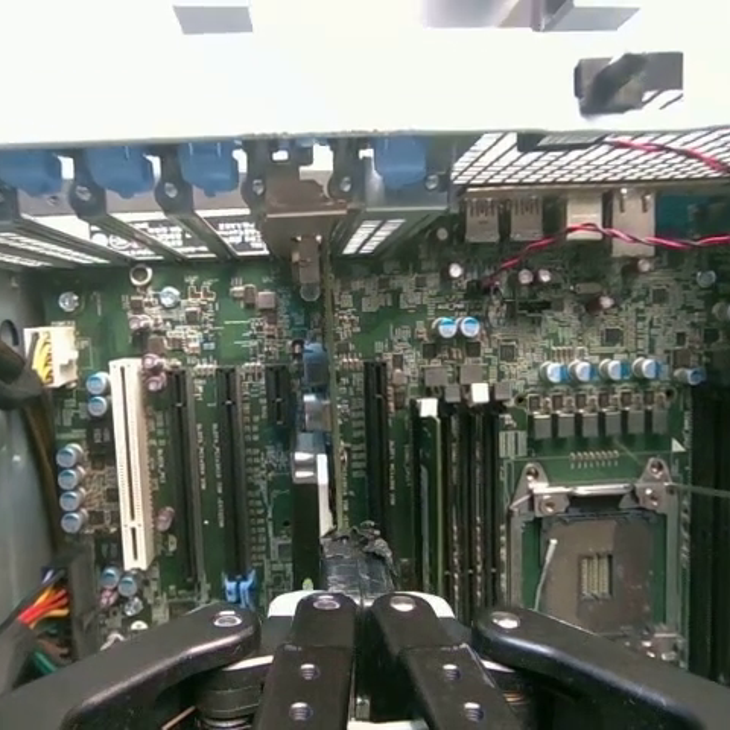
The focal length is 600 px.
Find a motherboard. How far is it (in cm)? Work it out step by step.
Location: (455, 403)
Opposite edges: (56, 407), (693, 433)
Apparent size = sqrt((693 - 56)^2 + (433 - 407)^2) = 638 px
Real size: about 27.5 cm
Distance from the camera = focal length * real size / apparent size = 600 * 27.5 / 638 = 25.9 cm
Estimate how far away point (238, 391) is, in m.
0.250
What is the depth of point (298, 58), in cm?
9.8
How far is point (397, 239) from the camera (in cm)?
20.1
